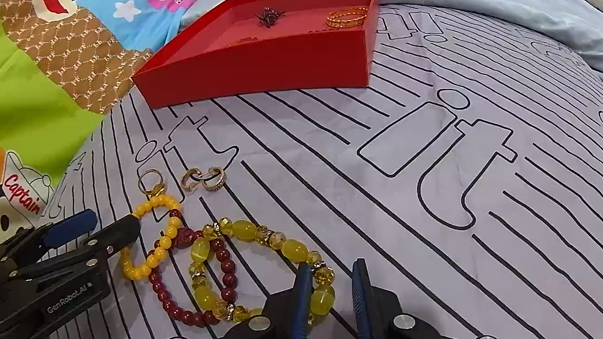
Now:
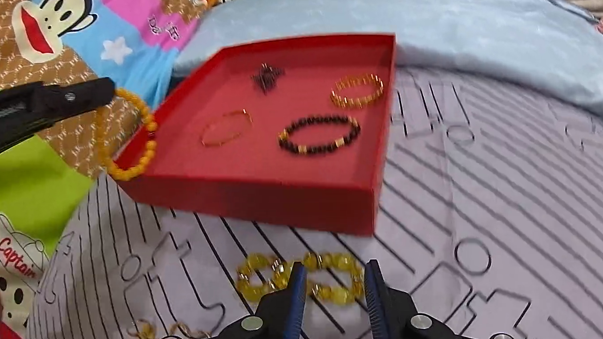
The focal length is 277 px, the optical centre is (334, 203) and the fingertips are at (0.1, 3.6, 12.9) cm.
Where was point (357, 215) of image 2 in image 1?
[353, 63]
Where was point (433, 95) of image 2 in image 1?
[412, 18]
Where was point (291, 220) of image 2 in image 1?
[298, 82]
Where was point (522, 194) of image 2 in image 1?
[493, 70]
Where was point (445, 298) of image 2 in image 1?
[434, 119]
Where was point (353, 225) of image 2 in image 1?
[350, 74]
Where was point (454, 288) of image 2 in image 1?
[441, 114]
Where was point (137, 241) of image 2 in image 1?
[153, 131]
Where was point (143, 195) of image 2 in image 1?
[162, 95]
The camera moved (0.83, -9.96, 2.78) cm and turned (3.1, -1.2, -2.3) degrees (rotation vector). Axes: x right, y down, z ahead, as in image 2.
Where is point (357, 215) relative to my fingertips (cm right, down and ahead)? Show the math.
In image 1: (353, 63)
Lens distortion: too large to triangulate
Depth ≈ 16.0 cm
Right of the camera = (x − centre x) × depth / focal length = (357 − 334) × 16.0 / 277 = 1.3 cm
Down from the camera = (y − centre y) × depth / focal length = (215 − 203) × 16.0 / 277 = 0.7 cm
Offset = (right, down, depth) − fingertips = (1.3, 0.7, 16.0) − (0.1, 3.6, 12.9) = (1.2, -2.9, 3.1) cm
Between the fingers? no
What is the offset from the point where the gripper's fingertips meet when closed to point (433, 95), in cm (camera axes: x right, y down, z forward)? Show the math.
In image 1: (412, 18)
Lens distortion: too large to triangulate
Depth ≈ 26.5 cm
Right of the camera ≈ 10.5 cm
Down from the camera ≈ -11.5 cm
Offset = (right, down, depth) − fingertips = (10.5, -11.5, 26.5) − (0.1, 3.6, 12.9) = (10.4, -15.1, 13.6) cm
Between the fingers? no
